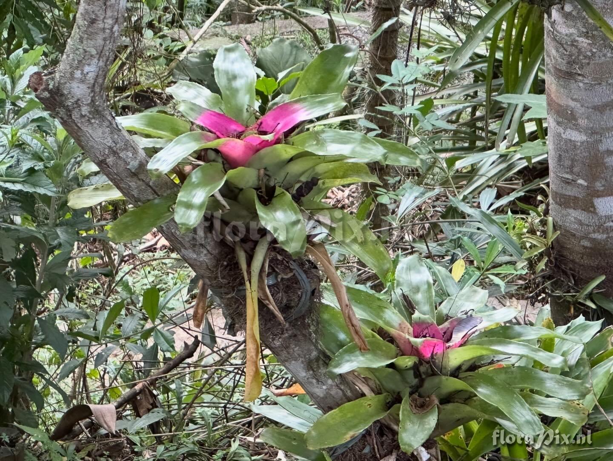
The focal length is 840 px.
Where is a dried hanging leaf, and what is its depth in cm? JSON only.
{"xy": [251, 320], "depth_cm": 152.8}
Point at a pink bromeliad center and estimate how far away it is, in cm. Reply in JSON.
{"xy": [253, 133], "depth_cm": 157.7}
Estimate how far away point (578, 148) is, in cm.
230.0
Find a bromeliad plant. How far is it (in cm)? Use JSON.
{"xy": [263, 165], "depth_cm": 157.9}
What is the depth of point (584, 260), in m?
2.42
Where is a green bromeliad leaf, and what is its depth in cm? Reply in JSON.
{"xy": [502, 350], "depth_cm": 166.9}
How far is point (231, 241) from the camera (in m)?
1.59
